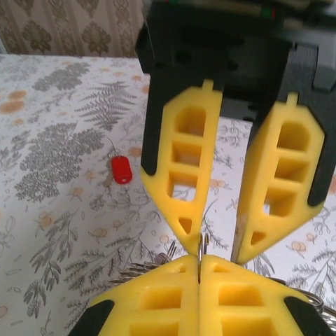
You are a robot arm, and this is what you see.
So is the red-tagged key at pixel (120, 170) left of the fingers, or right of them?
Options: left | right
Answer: left
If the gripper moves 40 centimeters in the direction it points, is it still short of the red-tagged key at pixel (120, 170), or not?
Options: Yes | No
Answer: No
